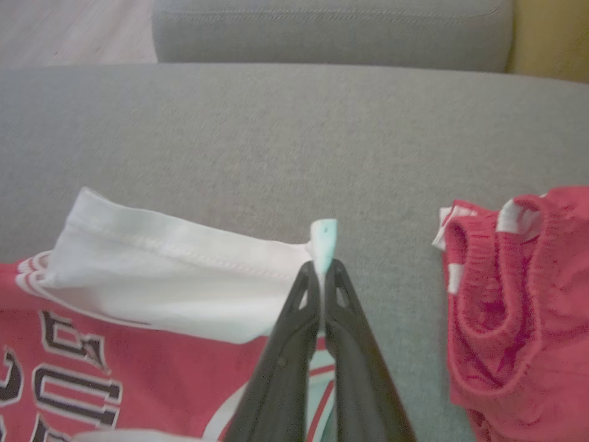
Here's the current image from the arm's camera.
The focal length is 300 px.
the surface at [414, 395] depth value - 0.163m
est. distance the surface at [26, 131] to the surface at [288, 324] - 0.386m
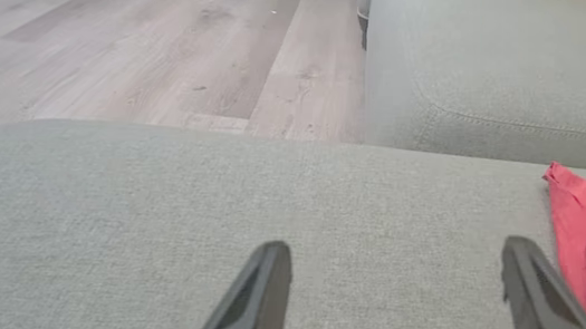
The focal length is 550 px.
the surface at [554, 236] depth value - 0.329m
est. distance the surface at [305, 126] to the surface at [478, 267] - 1.049m
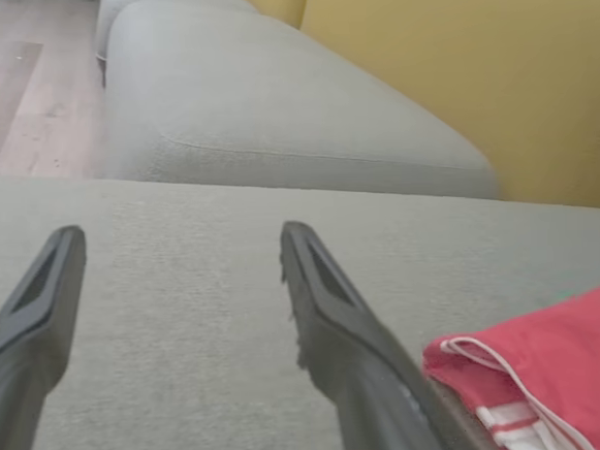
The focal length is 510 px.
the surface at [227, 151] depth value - 0.655m
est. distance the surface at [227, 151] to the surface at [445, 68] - 0.560m
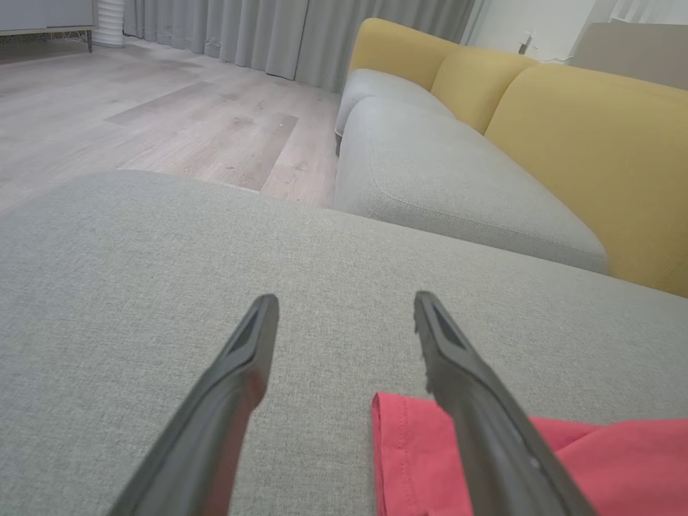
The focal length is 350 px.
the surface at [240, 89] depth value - 2.561m
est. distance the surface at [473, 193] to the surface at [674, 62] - 1.014m
